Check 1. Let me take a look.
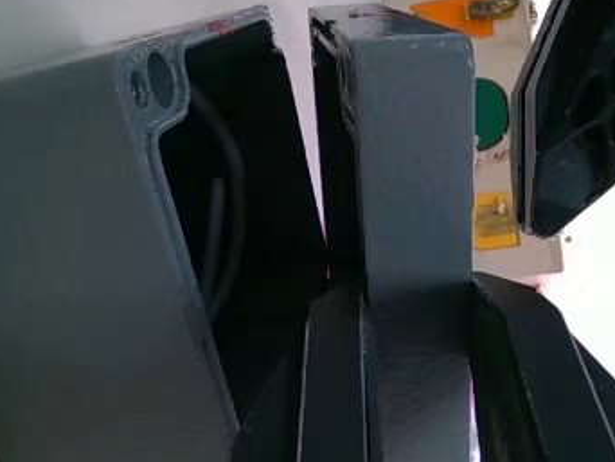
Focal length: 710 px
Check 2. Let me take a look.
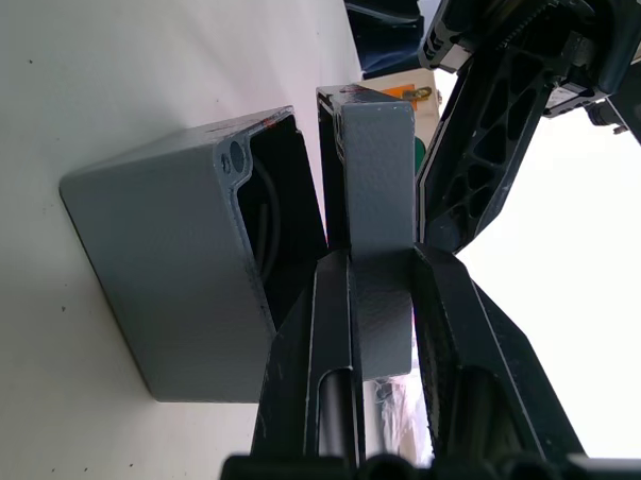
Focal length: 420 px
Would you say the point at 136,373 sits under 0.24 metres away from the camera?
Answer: yes
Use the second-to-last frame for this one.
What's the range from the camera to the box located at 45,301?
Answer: around 0.099 metres
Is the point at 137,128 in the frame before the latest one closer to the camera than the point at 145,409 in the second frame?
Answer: yes
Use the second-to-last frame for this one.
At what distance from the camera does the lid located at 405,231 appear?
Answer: around 0.095 metres
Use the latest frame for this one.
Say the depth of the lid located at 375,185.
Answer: around 0.093 metres
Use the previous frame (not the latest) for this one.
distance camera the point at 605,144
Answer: around 0.135 metres
